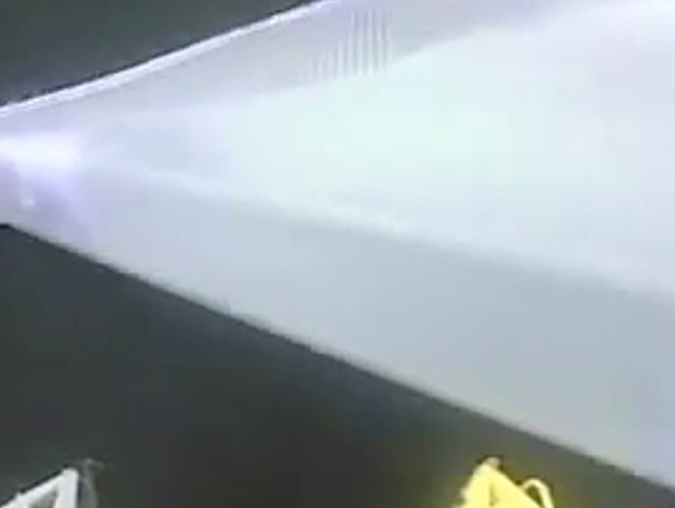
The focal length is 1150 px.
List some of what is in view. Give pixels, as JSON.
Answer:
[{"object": "translucent lavender pouch", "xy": [484, 266]}]

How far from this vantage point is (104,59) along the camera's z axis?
0.339 meters

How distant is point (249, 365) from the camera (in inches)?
11.06

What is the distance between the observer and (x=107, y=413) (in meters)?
0.266

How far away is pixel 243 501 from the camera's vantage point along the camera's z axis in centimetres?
25.8

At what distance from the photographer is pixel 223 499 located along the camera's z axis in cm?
25.8

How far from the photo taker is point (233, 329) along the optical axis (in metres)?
0.286

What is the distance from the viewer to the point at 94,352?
10.87 inches

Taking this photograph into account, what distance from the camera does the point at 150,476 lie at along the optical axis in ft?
0.846
